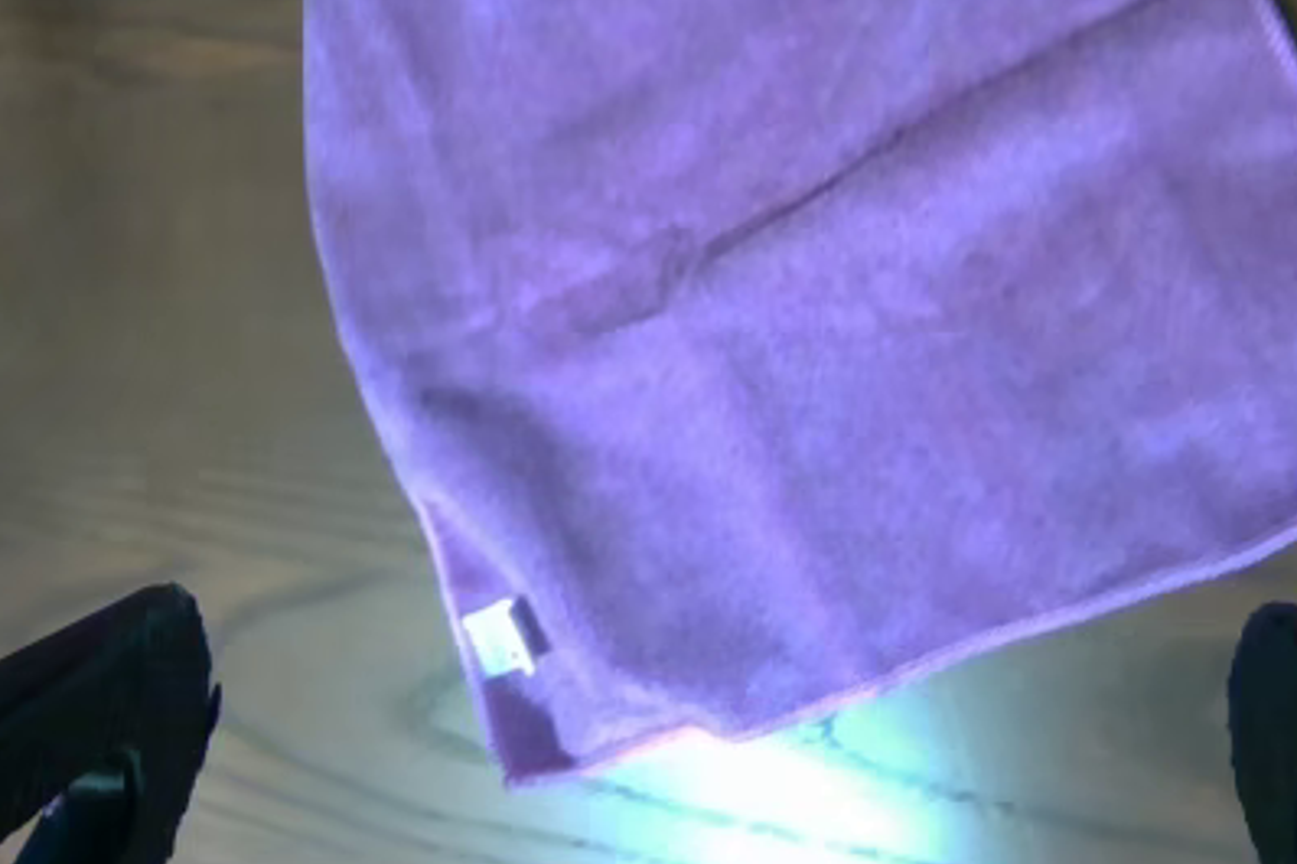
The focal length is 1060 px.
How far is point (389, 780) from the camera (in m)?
0.358
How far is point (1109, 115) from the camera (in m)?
0.273
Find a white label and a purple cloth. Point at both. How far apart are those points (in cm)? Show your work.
White label: pixel (500, 640), depth ≈ 33.9 cm
Purple cloth: pixel (891, 337), depth ≈ 29.4 cm
Difference in the image plane ≈ 15.4 cm
Depth difference = 33.9 - 29.4 = 4.5 cm
Distance = sqrt(difference in the image plane^2 + depth difference^2) = sqrt(15.4^2 + 4.5^2) = 16.0 cm
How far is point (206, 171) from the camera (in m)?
0.383
